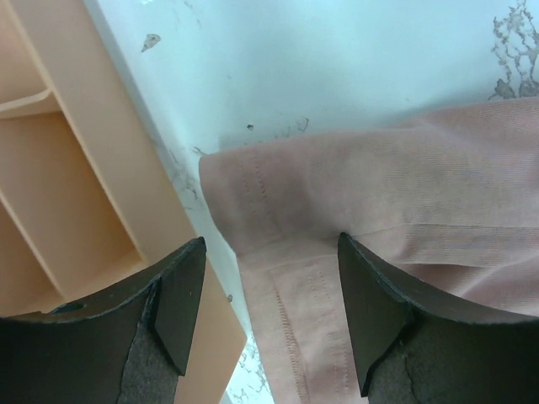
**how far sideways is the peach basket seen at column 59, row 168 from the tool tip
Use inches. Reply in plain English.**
About 3.8 inches left, I think.

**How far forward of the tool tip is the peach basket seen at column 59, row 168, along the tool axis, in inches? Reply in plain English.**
1.1 inches.

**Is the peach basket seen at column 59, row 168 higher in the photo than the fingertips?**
Yes.

